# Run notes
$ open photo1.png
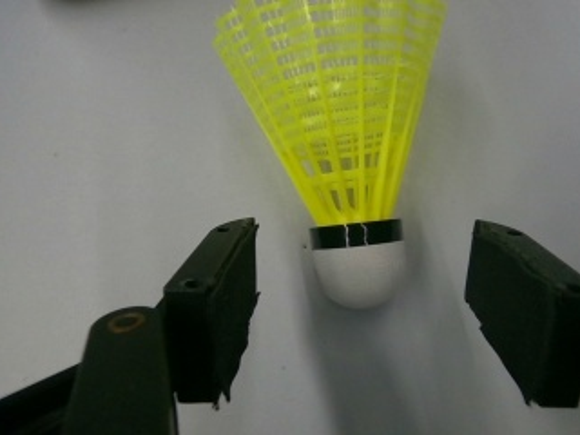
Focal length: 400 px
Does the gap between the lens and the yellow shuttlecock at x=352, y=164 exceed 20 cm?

no

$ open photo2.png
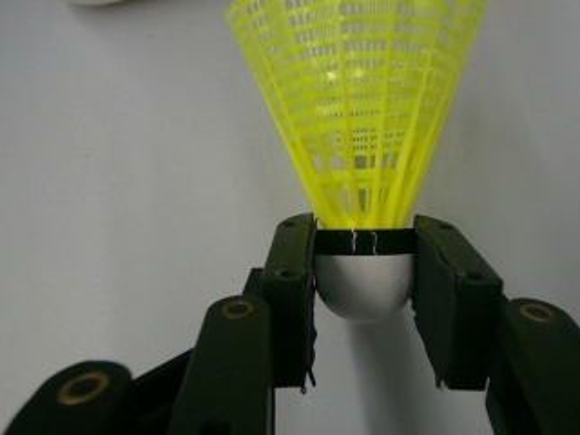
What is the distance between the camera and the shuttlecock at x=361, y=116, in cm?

roughly 7.5 cm

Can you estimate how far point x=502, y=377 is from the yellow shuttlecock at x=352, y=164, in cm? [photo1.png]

roughly 7.5 cm

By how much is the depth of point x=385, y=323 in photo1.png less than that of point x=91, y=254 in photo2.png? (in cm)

3.3 cm

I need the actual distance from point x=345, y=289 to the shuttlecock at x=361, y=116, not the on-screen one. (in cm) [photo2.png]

roughly 3.5 cm

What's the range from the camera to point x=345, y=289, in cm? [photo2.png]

roughly 8.0 cm

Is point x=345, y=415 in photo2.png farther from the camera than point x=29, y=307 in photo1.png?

no

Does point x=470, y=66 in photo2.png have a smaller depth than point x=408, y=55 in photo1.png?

no

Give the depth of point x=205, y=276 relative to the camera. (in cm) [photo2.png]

roughly 14.0 cm

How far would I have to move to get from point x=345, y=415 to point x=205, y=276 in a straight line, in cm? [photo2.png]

roughly 6.5 cm

